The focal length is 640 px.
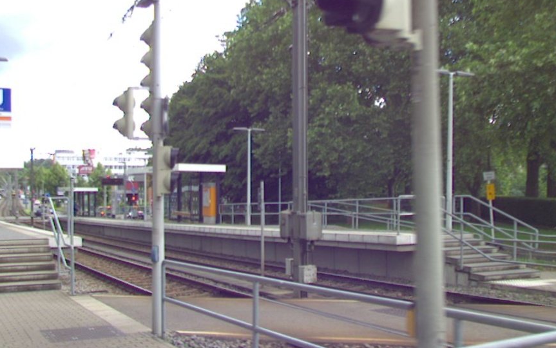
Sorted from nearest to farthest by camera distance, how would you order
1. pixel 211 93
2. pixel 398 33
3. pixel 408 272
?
pixel 398 33 → pixel 408 272 → pixel 211 93

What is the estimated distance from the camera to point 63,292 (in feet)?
38.4

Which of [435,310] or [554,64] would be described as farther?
[554,64]

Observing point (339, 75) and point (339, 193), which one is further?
point (339, 193)

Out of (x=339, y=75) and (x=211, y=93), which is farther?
(x=211, y=93)

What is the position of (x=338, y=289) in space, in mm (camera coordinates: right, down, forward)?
(1207, 2253, 12942)

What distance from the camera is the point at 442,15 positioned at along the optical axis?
289 cm

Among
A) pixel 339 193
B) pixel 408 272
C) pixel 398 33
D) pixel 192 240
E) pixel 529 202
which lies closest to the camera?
pixel 398 33

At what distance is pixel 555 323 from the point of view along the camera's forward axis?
27.0 feet

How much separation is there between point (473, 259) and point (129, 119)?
31.2ft

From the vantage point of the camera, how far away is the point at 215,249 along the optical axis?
26.5 meters

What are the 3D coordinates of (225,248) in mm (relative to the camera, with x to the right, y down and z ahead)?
(-2112, 2893, 25505)

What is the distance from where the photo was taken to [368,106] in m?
46.7

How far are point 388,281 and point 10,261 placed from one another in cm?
797

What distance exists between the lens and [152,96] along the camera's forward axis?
7866mm

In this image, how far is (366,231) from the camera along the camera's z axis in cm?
1802

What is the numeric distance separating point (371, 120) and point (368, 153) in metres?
2.33

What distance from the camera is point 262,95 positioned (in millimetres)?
46597

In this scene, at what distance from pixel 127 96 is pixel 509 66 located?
15.3 meters

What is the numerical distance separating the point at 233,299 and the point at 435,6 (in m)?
8.45

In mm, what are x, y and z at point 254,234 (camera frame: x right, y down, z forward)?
(-826, 1987, 21441)

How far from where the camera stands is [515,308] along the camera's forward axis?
9895 millimetres

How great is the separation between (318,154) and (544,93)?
20.6 meters
